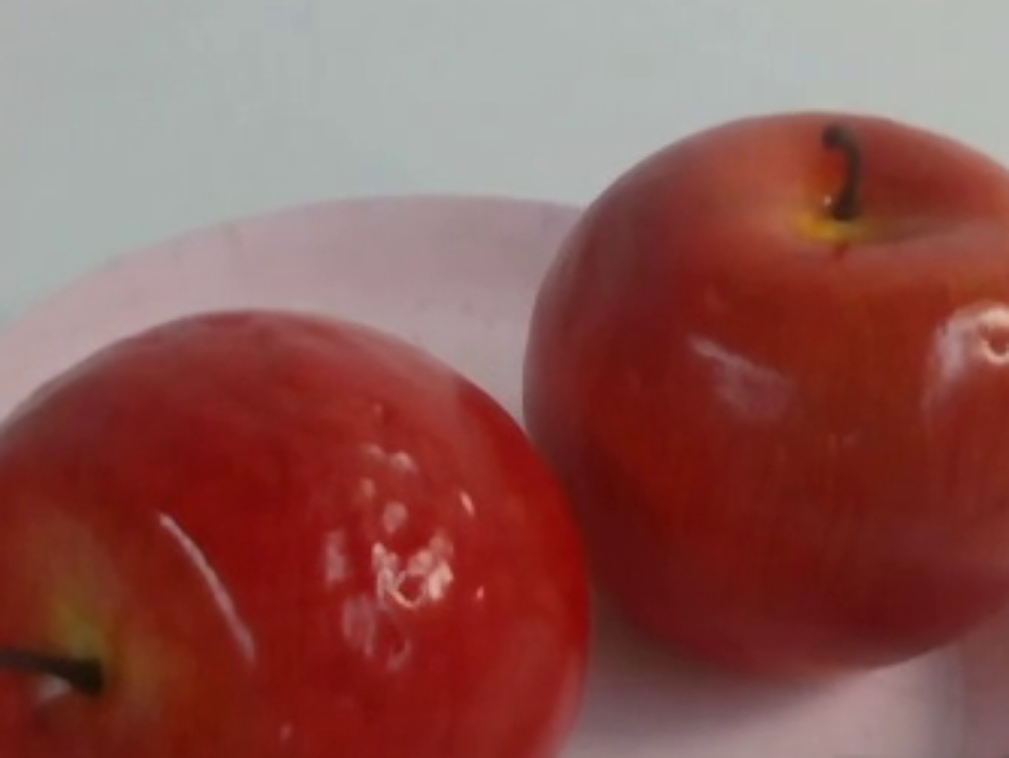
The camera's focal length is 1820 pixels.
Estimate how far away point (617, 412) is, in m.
0.25
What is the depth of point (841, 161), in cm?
25.6
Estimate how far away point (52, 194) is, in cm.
38.4
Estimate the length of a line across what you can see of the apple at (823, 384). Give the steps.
Real size ≈ 8.0 cm
Endpoints: (709, 130), (941, 645)
Size in pixels = √((941 - 709)² + (645 - 130)²) = 565 px
